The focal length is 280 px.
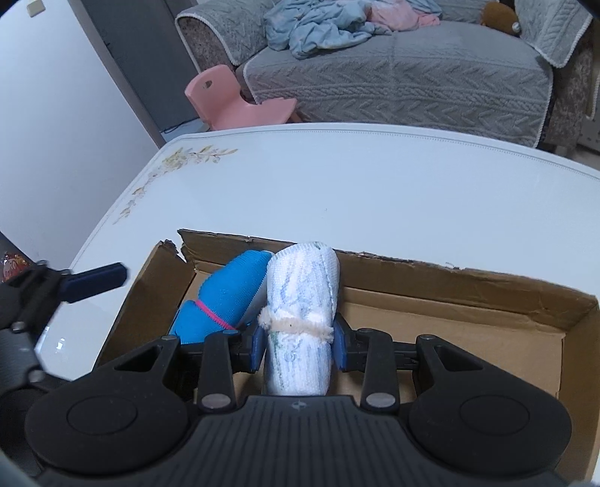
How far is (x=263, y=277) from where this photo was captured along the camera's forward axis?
17.1 centimetres

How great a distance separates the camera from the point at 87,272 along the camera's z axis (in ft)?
0.526

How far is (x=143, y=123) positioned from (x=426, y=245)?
1459 mm

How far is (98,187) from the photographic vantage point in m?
1.016

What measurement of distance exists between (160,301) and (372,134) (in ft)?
0.947

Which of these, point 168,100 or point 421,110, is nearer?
point 421,110

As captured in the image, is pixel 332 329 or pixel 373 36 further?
pixel 373 36

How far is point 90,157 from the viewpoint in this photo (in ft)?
3.097

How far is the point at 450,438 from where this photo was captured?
0.136 ft

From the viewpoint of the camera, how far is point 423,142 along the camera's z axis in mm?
268

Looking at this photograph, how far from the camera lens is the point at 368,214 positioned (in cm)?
23.6

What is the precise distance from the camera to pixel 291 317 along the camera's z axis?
12.3 centimetres

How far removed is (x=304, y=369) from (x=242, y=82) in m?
1.175

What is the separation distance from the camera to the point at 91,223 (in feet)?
3.341

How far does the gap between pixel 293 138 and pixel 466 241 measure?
0.247 metres

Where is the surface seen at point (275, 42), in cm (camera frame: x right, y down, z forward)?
(-9.8, -89.1, 92.0)

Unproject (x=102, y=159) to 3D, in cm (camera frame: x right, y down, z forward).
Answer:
(-90.5, -44.5, 100.3)

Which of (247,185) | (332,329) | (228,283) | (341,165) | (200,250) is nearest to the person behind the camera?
(332,329)

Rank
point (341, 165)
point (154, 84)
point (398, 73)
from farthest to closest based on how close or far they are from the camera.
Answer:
point (154, 84)
point (398, 73)
point (341, 165)

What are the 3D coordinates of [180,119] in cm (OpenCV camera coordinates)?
(-93.8, -108.1, 189.2)

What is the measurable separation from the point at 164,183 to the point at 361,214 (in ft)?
1.030

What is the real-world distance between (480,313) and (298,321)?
0.121m
